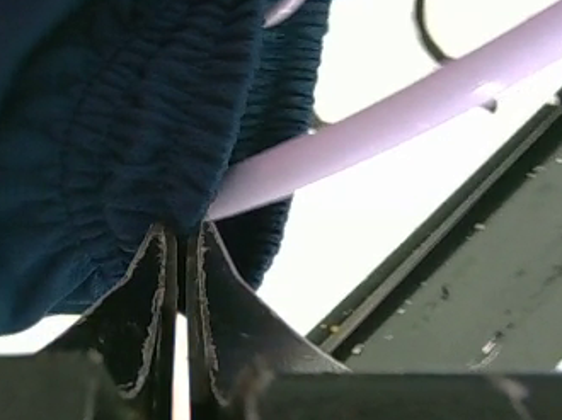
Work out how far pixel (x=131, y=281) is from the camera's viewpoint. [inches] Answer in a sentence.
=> The depth of pixel (x=131, y=281) is 4.1 inches.
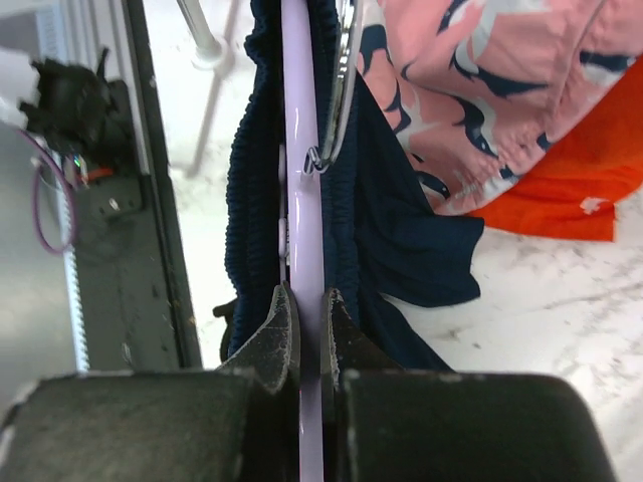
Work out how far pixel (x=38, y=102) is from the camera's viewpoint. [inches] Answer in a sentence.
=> The depth of pixel (x=38, y=102) is 15.5 inches.
